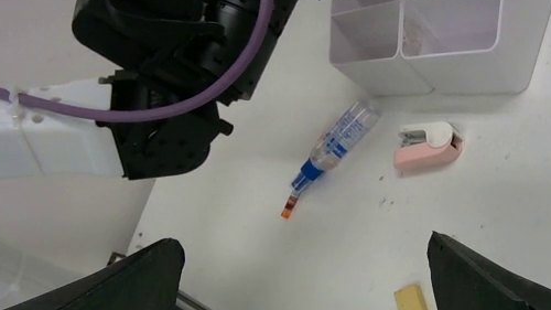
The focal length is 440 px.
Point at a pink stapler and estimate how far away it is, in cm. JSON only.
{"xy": [431, 145], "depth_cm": 39.5}
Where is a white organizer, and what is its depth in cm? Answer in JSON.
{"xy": [467, 38], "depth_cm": 40.6}
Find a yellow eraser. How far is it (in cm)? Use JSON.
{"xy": [411, 305], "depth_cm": 37.3}
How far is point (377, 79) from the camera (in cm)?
45.9
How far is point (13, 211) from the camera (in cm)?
71.8
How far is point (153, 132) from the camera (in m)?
0.30
